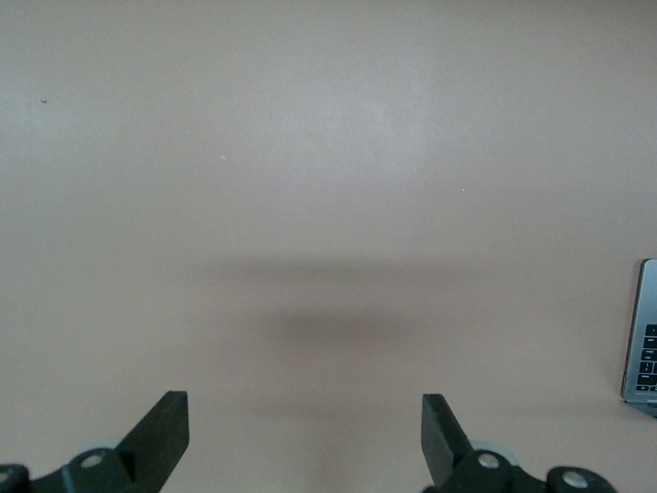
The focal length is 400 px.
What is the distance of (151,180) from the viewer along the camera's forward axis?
1.812 feet

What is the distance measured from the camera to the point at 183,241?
0.565 m

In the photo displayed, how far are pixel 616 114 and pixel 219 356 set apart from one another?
63.6 cm

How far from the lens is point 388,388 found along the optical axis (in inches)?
23.04

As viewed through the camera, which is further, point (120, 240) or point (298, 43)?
point (120, 240)

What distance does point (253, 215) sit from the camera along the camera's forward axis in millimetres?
553

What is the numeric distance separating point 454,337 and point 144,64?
0.568 metres

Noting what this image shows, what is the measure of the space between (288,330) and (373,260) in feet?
0.521

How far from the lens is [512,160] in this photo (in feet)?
1.721

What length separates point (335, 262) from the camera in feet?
1.833

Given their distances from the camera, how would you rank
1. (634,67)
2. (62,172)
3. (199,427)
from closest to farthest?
(634,67)
(62,172)
(199,427)

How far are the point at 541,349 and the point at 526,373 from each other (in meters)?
0.041

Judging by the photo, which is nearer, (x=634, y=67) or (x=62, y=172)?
(x=634, y=67)

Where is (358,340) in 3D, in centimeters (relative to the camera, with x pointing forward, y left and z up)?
(57.5, -3.9, -12.9)

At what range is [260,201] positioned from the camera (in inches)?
21.64

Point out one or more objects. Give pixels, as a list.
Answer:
- laptop (646,340)

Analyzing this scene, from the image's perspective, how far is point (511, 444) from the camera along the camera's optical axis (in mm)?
590

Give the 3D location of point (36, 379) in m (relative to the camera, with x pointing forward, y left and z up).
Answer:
(0.612, 0.458, -0.199)
